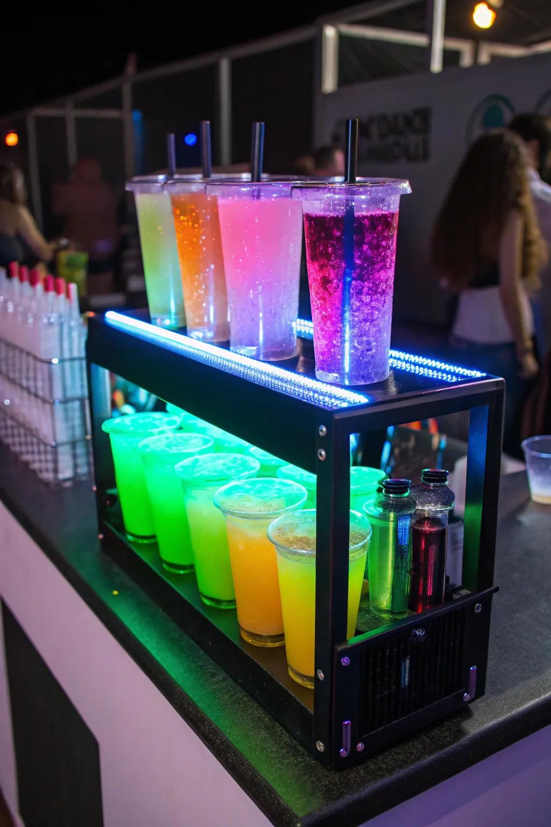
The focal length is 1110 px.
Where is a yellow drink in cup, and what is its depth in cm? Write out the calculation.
Location: (304, 583)
Edges: (299, 682), (314, 510)
Apparent size = √((314 − 299)² + (682 − 510)²) = 173 px
Physical size ≈ 12.5 cm
Depth = focal length × physical size / apparent size = 1110 × 12.5 / 173 = 80.2 cm
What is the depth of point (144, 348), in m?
0.962
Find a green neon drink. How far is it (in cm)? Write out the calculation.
Location: (257, 552)
Edges: (257, 479), (257, 645)
Apparent size = 645 − 479 = 166 px
Physical size ≈ 12.8 cm
Depth = focal length × physical size / apparent size = 1110 × 12.8 / 166 = 85.6 cm
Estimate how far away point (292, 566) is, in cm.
79.8
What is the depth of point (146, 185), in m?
0.979
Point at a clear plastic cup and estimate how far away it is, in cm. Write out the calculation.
Location: (352, 274)
Edges: (352, 183), (352, 384)
Apparent size = 384 − 183 = 201 px
Physical size ≈ 13.8 cm
Depth = focal length × physical size / apparent size = 1110 × 13.8 / 201 = 76.2 cm
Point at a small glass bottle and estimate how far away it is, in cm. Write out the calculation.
Location: (430, 539)
Edges: (424, 610), (435, 468)
Apparent size = √((435 − 424)² + (610 − 468)²) = 142 px
Physical size ≈ 10.4 cm
Depth = focal length × physical size / apparent size = 1110 × 10.4 / 142 = 81.3 cm
